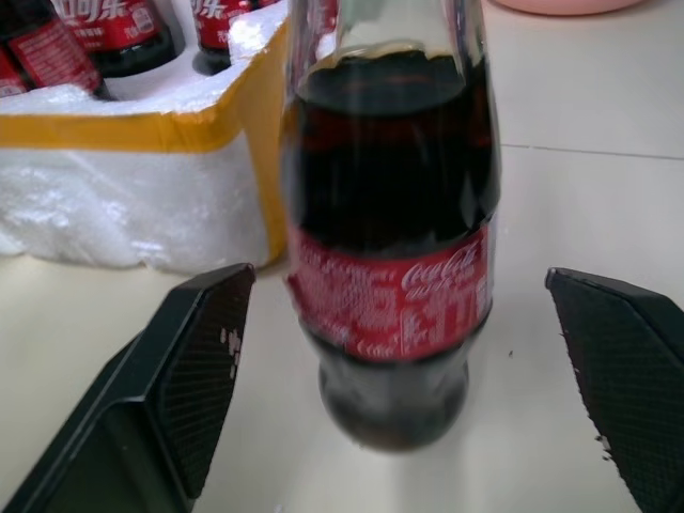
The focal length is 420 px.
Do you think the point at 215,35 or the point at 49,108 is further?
the point at 215,35

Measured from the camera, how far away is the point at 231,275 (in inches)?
3.26

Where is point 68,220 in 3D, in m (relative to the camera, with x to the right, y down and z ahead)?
(-0.131, -0.017, 0.204)

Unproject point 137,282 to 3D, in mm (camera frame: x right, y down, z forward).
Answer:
(-108, 14, 225)

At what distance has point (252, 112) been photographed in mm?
166

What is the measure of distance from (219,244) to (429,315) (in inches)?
4.95

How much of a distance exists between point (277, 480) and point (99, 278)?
0.494 feet

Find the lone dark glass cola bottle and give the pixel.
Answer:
[389, 267]

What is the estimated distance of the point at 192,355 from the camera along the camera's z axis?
6.6cm

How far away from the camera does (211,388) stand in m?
0.073

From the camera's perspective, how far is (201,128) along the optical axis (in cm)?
14.6

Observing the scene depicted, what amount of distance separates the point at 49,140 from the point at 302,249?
5.18 inches

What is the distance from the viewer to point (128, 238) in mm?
206

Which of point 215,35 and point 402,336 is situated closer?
point 402,336

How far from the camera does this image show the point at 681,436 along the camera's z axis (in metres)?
0.062

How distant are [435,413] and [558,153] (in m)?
0.206

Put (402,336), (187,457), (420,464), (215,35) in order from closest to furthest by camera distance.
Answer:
(187,457) → (402,336) → (420,464) → (215,35)

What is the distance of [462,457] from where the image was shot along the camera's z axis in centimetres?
15.4
